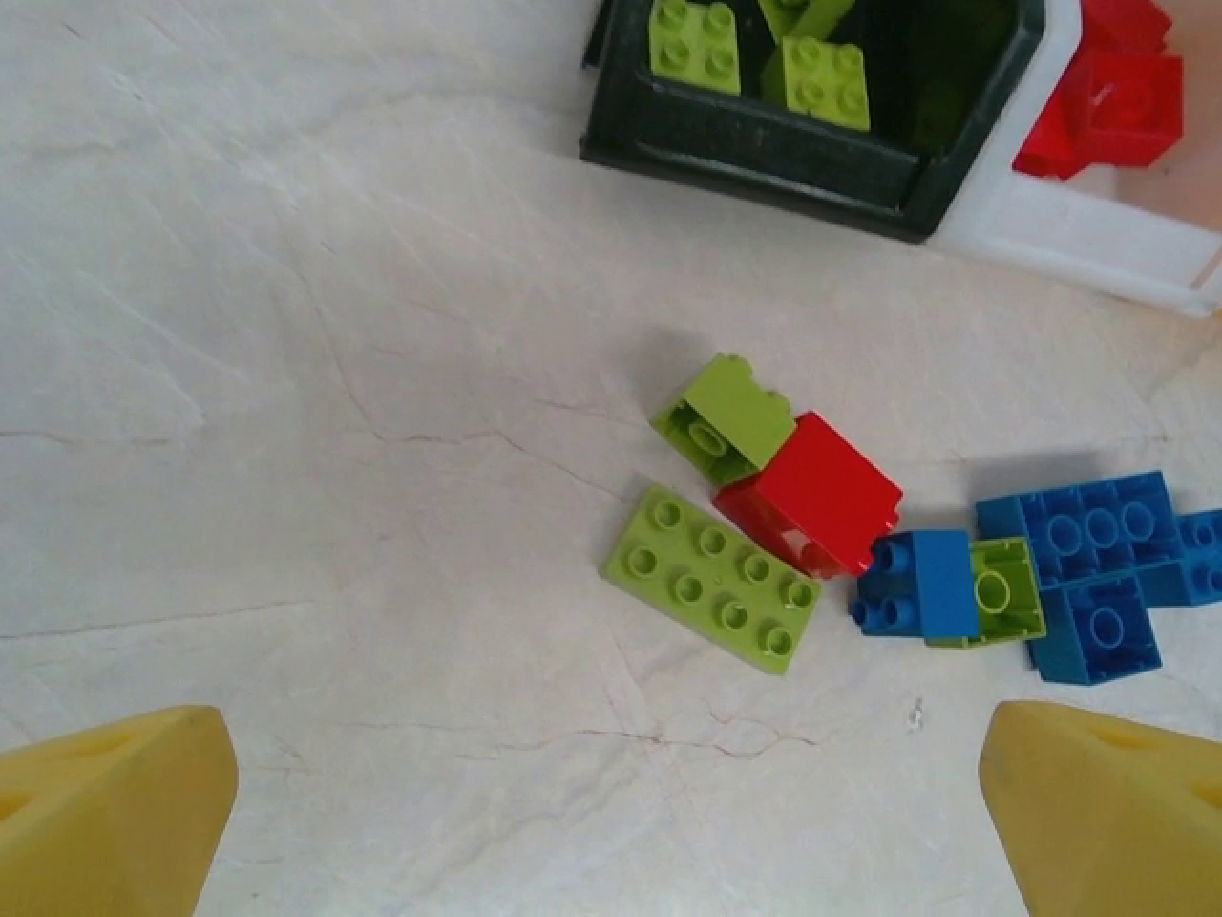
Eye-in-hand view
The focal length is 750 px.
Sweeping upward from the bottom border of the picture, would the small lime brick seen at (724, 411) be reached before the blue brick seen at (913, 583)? no
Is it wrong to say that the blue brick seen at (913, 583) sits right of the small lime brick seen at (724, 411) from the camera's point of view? no
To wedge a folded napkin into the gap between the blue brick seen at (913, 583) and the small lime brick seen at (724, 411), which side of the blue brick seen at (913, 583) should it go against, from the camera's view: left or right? left
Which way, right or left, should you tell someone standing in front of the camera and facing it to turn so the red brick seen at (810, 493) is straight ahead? left
